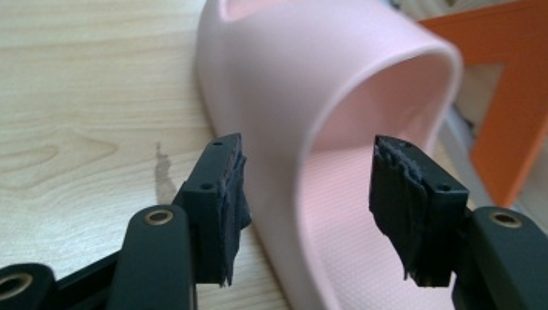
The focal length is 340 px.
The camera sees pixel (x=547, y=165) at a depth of 184 mm.
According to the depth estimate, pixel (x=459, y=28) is 198 mm from the camera.
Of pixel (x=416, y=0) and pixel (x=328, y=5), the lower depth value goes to pixel (x=328, y=5).
